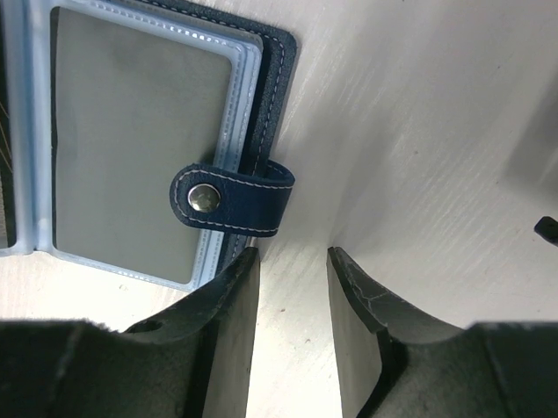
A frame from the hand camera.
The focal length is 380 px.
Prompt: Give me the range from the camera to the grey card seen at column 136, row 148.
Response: About 129 mm from the camera.

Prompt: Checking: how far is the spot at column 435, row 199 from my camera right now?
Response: The spot at column 435, row 199 sits about 138 mm away.

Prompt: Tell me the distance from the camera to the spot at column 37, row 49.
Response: I'd say 117 mm.

